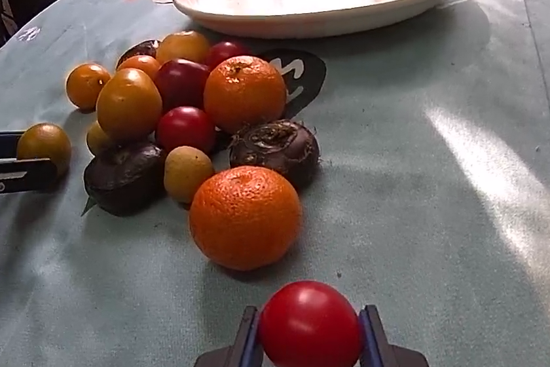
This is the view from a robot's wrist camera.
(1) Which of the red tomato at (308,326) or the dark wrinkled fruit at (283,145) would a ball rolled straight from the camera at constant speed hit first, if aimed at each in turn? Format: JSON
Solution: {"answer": "the red tomato"}
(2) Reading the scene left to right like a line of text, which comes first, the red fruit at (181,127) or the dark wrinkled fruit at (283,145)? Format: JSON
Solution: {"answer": "the red fruit"}
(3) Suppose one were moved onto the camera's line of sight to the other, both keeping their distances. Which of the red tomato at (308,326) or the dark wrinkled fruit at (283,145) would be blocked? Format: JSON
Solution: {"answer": "the dark wrinkled fruit"}
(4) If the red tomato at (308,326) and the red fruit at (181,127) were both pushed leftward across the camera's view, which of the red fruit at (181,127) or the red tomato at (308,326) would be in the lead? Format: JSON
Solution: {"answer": "the red fruit"}
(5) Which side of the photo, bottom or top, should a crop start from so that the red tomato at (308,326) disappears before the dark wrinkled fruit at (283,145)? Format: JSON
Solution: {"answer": "bottom"}
